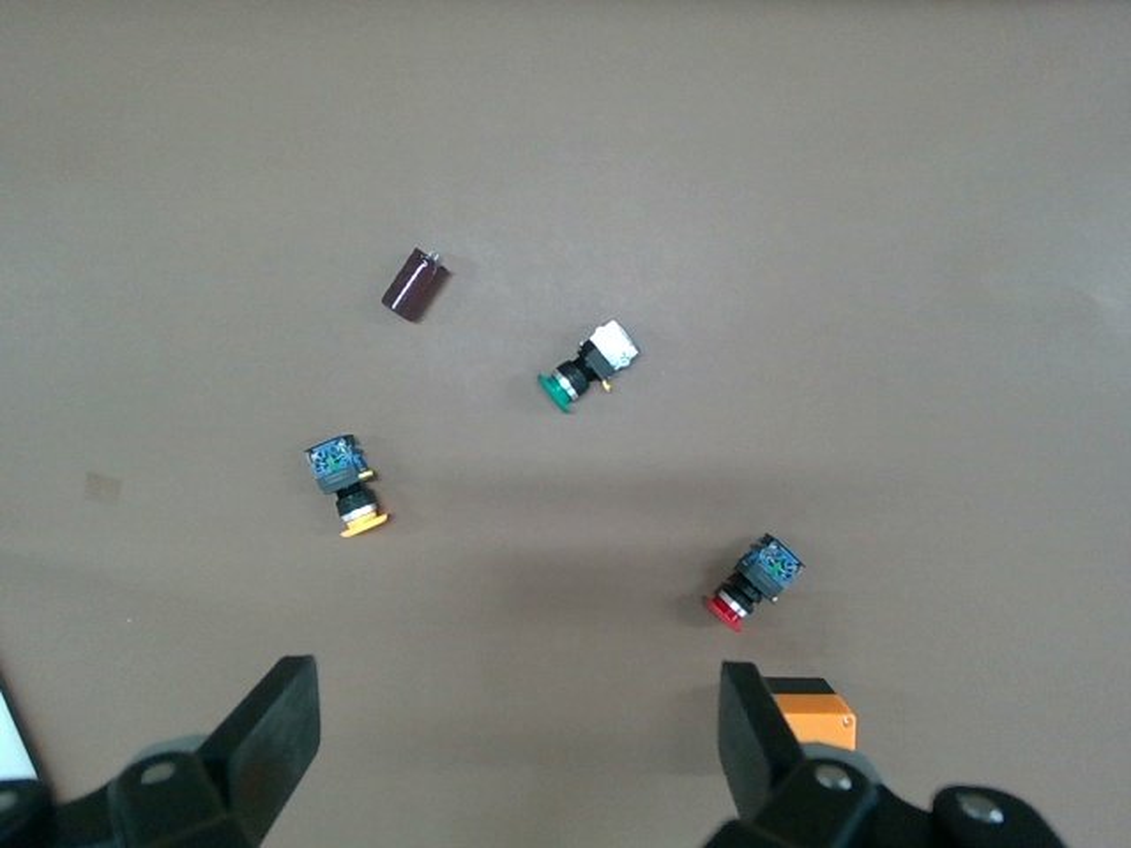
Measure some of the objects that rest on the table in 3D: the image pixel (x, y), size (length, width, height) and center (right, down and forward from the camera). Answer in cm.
- dark brown cylinder: [423, 276], [5.3, 3.1, 2.6], [-11.6, -10.9, 54.3] cm

